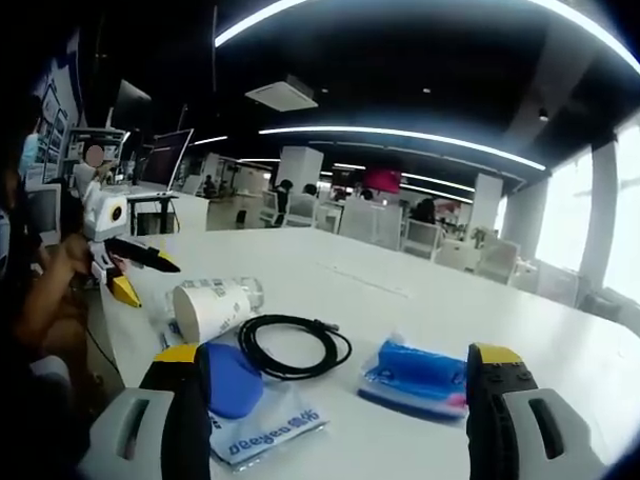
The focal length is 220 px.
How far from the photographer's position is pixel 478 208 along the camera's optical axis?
13.993 ft

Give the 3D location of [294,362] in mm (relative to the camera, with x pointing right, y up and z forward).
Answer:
(-34, -153, 250)

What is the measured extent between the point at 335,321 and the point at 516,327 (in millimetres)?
503

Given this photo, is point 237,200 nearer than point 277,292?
No

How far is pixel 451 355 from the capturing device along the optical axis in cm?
29.3

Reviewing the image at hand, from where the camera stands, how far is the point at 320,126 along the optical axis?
13.907 feet

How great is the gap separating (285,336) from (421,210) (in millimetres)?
2948

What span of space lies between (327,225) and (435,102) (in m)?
2.794

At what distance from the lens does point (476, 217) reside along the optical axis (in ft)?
14.101

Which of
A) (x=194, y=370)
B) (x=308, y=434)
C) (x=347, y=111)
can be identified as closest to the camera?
(x=194, y=370)

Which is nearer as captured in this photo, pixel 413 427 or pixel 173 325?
pixel 413 427

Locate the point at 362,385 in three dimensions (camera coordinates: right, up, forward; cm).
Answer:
(4.6, -16.4, 21.0)

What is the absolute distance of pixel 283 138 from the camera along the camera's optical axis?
5.022 m

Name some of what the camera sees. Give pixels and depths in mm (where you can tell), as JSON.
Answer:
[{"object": "coiled black cable", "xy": [293, 344]}, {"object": "blue tissue packet", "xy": [419, 373], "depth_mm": 201}]

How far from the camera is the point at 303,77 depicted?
2.771 m

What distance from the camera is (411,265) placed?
2.904ft

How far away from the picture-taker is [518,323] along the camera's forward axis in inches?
16.16

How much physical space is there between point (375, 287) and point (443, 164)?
523.0 centimetres
